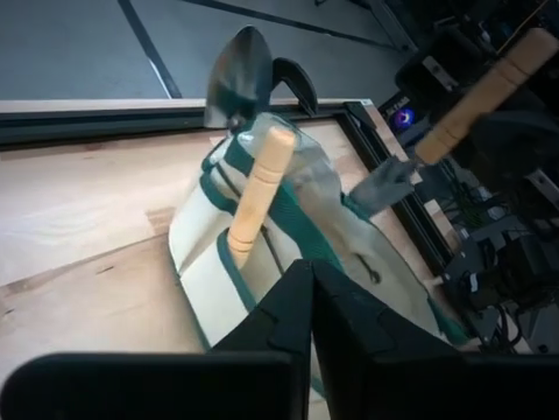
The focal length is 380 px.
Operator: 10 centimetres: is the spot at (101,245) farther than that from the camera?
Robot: Yes.
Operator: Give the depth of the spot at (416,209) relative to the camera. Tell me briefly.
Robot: 66.4 centimetres.
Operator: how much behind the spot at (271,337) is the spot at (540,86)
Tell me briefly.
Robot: Roughly 21.4 centimetres.
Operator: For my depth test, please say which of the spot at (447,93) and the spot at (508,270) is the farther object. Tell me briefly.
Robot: It's the spot at (508,270).
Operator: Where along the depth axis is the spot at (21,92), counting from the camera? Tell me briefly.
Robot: I'd say 130.7 centimetres.
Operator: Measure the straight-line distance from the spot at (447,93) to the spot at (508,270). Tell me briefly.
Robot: Around 38.5 centimetres, point to point.
